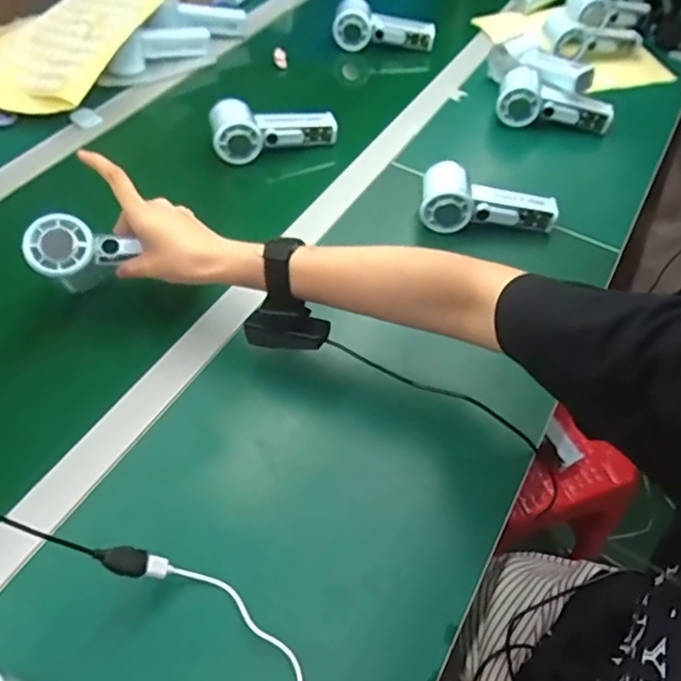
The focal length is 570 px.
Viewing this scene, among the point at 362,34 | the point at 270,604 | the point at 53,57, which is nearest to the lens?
the point at 270,604

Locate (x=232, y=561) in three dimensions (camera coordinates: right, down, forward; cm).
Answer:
(-8.0, 16.5, 42.5)

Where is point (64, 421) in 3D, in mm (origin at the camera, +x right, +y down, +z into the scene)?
(-279, 83, 591)

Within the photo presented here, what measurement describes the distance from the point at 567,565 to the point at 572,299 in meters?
0.39

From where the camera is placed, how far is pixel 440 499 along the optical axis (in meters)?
0.46

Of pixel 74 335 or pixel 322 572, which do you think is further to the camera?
pixel 74 335

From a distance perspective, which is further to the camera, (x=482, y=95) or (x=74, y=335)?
(x=482, y=95)

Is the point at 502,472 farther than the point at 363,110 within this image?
No

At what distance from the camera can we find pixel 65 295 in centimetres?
58.3

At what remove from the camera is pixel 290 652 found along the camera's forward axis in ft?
1.26

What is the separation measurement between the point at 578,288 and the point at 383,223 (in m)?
0.47

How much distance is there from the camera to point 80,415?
0.59m

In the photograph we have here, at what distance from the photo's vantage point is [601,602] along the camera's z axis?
1.670 feet

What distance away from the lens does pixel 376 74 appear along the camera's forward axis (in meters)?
0.99

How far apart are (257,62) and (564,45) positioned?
1.682 ft

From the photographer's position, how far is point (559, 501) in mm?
774

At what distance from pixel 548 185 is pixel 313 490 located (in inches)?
29.52

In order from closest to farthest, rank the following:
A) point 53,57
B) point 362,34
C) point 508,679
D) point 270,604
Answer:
point 270,604, point 508,679, point 53,57, point 362,34

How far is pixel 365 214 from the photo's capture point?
80.4cm

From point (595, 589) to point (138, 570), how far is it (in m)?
0.41

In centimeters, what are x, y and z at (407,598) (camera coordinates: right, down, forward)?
(5.0, 19.1, 41.5)

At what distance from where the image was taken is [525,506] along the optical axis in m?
0.76

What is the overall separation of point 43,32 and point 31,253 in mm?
485
